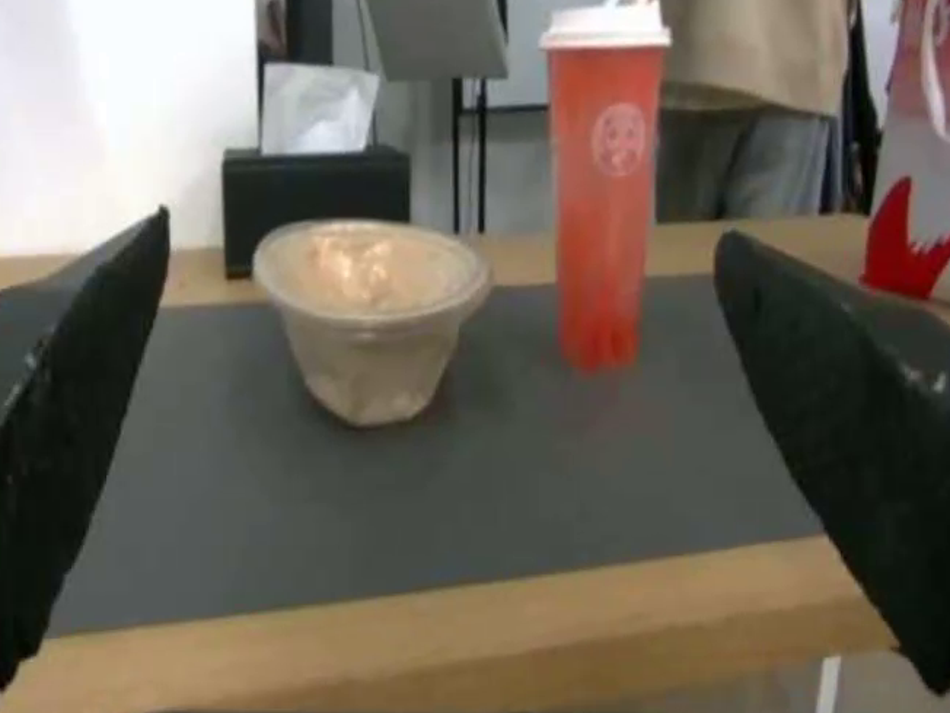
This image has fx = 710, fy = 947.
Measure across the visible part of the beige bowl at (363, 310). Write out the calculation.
Real size ≈ 14.1 cm
Edges: (256, 254), (451, 357)
Apparent size = sqrt((451 - 256)^2 + (357 - 254)^2) = 221 px
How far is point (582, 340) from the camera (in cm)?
50.3
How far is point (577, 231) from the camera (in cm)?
49.1
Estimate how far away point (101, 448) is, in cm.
10.6
